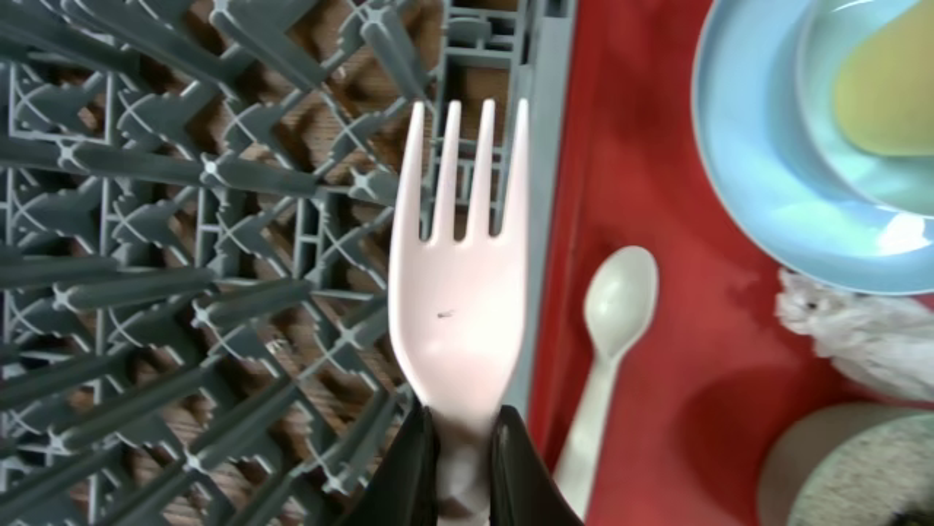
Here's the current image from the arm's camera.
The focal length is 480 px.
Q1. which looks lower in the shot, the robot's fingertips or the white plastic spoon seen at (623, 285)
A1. The robot's fingertips

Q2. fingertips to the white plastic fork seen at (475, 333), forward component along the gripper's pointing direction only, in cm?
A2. Approx. 1.1 cm

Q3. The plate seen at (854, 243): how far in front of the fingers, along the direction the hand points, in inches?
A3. Approx. 5.5 in

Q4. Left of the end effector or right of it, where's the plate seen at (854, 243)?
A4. Right

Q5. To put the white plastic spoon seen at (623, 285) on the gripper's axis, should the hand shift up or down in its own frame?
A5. Down

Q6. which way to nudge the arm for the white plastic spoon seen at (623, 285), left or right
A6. Right

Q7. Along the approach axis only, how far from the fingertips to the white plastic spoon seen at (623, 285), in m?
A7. Approx. 0.133 m

